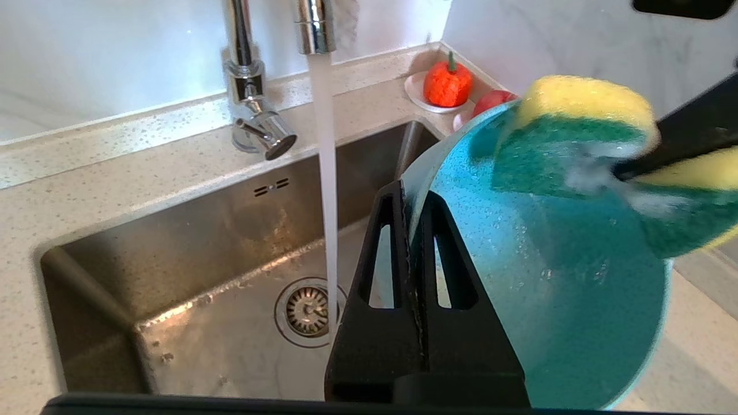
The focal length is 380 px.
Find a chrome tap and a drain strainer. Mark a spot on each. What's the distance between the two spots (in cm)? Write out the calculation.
Chrome tap: pixel (260, 125), depth ≈ 38.0 cm
Drain strainer: pixel (301, 307), depth ≈ 58.9 cm
Gap across the image ≈ 23.5 cm
Depth gap = 58.9 - 38.0 = 20.9 cm
Straight-line distance = sqrt(gap across the image^2 + depth gap^2) = sqrt(23.5^2 + 20.9^2) = 31.4 cm
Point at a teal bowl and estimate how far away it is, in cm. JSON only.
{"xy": [575, 275], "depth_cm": 15.9}
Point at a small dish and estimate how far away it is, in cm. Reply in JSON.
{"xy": [413, 82], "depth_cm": 58.9}
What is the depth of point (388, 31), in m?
0.546
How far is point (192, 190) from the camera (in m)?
0.431
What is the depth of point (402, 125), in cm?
56.1
